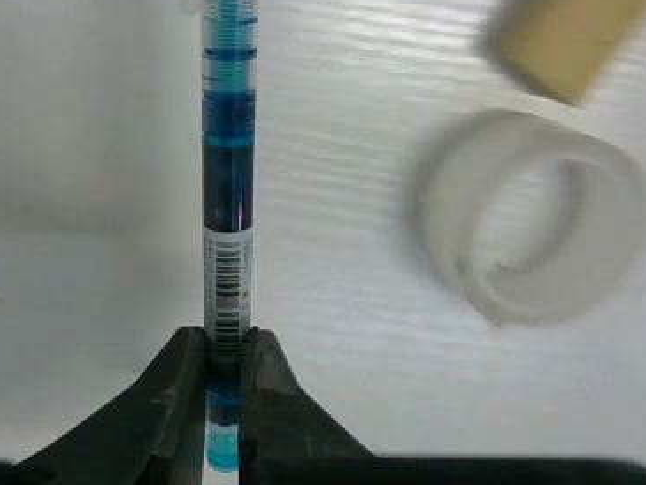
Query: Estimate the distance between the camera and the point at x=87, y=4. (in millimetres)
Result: 144
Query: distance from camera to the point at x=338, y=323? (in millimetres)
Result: 188
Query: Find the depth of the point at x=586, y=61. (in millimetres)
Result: 165
